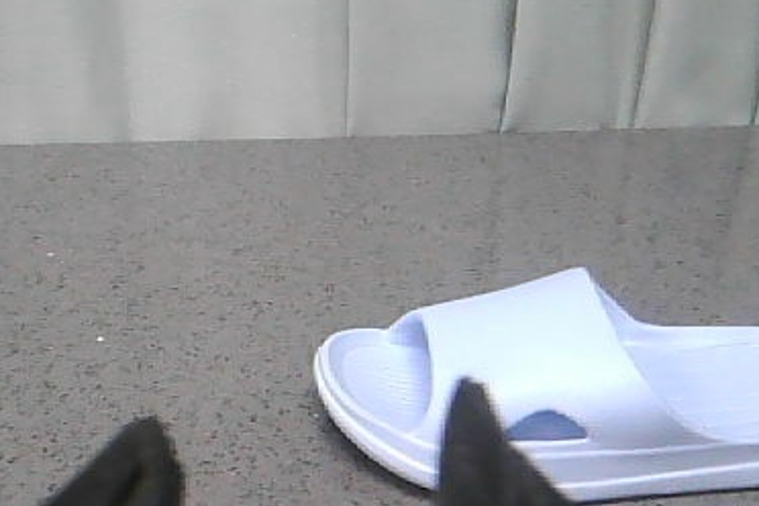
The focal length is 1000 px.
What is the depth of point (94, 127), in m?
0.733
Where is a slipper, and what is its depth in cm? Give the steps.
Pixel: (625, 407)
Opposite edges: (594, 283), (613, 496)
Apparent span = sqrt((613 - 594)^2 + (496 - 283)^2) = 214 px
Real span: about 8.5 cm
Distance = focal length * real span / apparent span = 1000 * 8.5 / 214 = 39.7 cm
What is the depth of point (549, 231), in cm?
60.2
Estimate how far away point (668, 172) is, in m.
0.680
